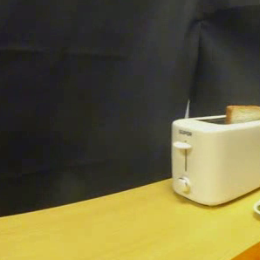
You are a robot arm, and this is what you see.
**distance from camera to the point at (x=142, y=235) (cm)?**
About 43.4 centimeters from the camera.

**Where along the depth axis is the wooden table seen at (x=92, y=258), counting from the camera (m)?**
Depth: 0.372 meters.

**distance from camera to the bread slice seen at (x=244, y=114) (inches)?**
21.3 inches or so.

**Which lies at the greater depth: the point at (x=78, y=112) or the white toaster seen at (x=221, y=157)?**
The point at (x=78, y=112), I'd say.

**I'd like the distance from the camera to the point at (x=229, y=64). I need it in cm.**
Depth: 90.5 centimeters.

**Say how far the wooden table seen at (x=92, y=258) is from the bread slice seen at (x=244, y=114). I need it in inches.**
Estimated: 16.7 inches.

